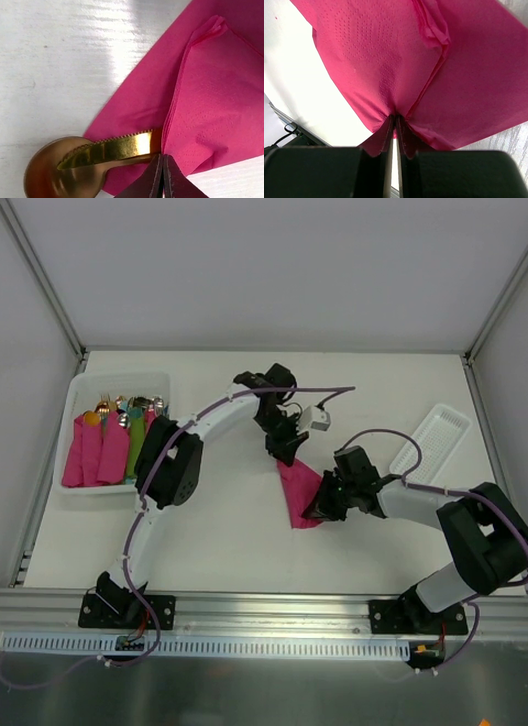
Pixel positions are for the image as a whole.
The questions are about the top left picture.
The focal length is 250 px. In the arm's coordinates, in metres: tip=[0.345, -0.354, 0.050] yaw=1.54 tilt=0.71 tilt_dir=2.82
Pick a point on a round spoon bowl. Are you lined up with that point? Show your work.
Round spoon bowl: at (48, 178)
Spot straight below the gripper: (146, 150)
Gap right in the picture ≈ -0.061 m
Gap up in the picture ≈ -0.010 m
Picture right, in the arm's axes = (cos(yaw), sin(yaw)) = (cos(1.54), sin(1.54)) = (0.031, 1.000)
Picture up, in the arm's axes = (-sin(yaw), cos(yaw)) = (-1.000, 0.031)
Move = gap right * picture right + gap up * picture up = -0.061 * (0.031, 1.000) + (-0.010) * (-1.000, 0.031) = (0.008, -0.061) m
Goal = tip + move = (0.345, -0.354) + (0.008, -0.061) = (0.353, -0.415) m
Distance to move = sqrt(0.008^2 + (-0.061)^2) = 0.062 m
Lined up (within 0.02 m)? 0.062 >= 0.02, so no
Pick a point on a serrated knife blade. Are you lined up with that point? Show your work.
Serrated knife blade: at (112, 147)
Spot straight below the gripper: (146, 150)
Gap right in the picture ≈ -0.022 m
Gap up in the picture ≈ 0.003 m
Picture right, in the arm's axes = (cos(yaw), sin(yaw)) = (cos(1.54), sin(1.54)) = (0.031, 1.000)
Picture up, in the arm's axes = (-sin(yaw), cos(yaw)) = (-1.000, 0.031)
Move = gap right * picture right + gap up * picture up = -0.022 * (0.031, 1.000) + 0.003 * (-1.000, 0.031) = (-0.004, -0.022) m
Goal = tip + move = (0.345, -0.354) + (-0.004, -0.022) = (0.341, -0.376) m
Distance to move = sqrt((-0.004)^2 + (-0.022)^2) = 0.022 m
Lined up (within 0.02 m)? 0.022 >= 0.02, so no
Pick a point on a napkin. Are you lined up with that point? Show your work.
Napkin: at (235, 95)
Spot straight below the gripper: (146, 150)
Gap right in the picture ≈ 0.068 m
Gap up in the picture ≈ 0.036 m
Picture right, in the arm's axes = (cos(yaw), sin(yaw)) = (cos(1.54), sin(1.54)) = (0.031, 1.000)
Picture up, in the arm's axes = (-sin(yaw), cos(yaw)) = (-1.000, 0.031)
Move = gap right * picture right + gap up * picture up = 0.068 * (0.031, 1.000) + 0.036 * (-1.000, 0.031) = (-0.034, 0.069) m
Goal = tip + move = (0.345, -0.354) + (-0.034, 0.069) = (0.311, -0.285) m
Distance to move = sqrt((-0.034)^2 + 0.069^2) = 0.077 m
Lined up (within 0.02 m)? 0.077 >= 0.02, so no
